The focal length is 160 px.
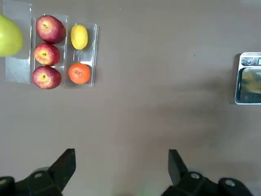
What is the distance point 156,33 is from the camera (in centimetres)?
60.7

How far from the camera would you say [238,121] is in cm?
66.8

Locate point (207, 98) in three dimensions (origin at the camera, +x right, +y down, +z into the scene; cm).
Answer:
(31.4, -0.9, 65.0)

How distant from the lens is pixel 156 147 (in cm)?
68.5

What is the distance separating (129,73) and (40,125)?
17.00 inches

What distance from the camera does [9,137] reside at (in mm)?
671

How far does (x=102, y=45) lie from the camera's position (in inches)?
24.07

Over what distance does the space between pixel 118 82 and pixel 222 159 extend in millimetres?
569

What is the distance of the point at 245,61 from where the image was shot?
610mm

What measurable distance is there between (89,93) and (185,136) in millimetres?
442

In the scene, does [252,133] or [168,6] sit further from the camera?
[252,133]

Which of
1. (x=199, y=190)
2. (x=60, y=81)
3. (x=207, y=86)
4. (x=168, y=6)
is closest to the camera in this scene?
(x=199, y=190)

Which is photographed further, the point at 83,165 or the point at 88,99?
the point at 83,165

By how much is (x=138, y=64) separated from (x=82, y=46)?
0.712 feet

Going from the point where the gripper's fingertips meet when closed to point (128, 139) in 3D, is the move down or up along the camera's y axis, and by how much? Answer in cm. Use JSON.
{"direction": "down", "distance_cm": 11.5}

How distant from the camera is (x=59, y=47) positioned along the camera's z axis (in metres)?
0.54

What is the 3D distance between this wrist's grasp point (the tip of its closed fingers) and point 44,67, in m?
0.45

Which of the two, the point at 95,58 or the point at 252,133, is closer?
the point at 95,58

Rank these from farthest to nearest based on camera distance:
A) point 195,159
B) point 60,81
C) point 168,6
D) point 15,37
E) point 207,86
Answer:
1. point 195,159
2. point 207,86
3. point 168,6
4. point 60,81
5. point 15,37

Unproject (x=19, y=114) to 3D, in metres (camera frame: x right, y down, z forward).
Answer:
(-0.465, 0.060, 0.655)

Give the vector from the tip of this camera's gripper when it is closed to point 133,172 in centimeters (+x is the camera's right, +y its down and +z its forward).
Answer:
(1.9, 27.0, 54.7)

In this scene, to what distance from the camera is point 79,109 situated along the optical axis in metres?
0.65

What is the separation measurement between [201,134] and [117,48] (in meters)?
0.50

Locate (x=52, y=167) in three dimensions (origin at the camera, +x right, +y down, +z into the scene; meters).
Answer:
(-0.055, 0.047, 0.109)

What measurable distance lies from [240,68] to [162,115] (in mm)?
355

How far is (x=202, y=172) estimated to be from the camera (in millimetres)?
707

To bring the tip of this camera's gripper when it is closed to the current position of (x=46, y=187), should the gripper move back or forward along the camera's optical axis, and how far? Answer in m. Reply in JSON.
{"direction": "back", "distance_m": 0.075}
